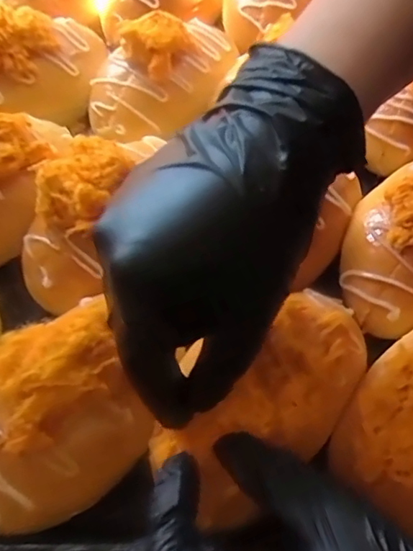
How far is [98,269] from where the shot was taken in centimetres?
30.9

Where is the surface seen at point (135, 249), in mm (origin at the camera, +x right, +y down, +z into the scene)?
(-23, -9, 192)

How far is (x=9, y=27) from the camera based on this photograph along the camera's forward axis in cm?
37.5

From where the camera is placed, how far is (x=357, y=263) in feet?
0.970

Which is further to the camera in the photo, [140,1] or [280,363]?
[140,1]

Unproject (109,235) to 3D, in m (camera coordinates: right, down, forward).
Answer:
(-0.034, -0.015, 0.207)

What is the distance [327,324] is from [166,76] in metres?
0.204

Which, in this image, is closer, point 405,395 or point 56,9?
point 405,395

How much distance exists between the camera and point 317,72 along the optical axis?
0.193 metres

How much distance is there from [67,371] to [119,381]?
0.076ft

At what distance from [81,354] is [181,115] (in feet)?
0.613

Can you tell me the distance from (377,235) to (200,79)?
0.569 ft

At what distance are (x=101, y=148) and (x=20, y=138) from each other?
2.47 inches

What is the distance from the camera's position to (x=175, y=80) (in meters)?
0.365

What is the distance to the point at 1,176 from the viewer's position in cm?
33.1

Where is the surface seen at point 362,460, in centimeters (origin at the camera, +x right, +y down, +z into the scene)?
(7.0, 8.2, 23.3)

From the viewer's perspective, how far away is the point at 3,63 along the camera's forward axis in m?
0.379

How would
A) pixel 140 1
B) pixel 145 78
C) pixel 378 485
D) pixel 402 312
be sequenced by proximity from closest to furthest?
pixel 378 485 < pixel 402 312 < pixel 145 78 < pixel 140 1

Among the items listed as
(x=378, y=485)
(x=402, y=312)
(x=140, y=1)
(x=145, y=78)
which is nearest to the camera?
(x=378, y=485)

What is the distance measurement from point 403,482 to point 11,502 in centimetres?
17.0

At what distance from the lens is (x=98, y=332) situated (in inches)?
10.33

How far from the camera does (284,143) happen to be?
7.32 inches
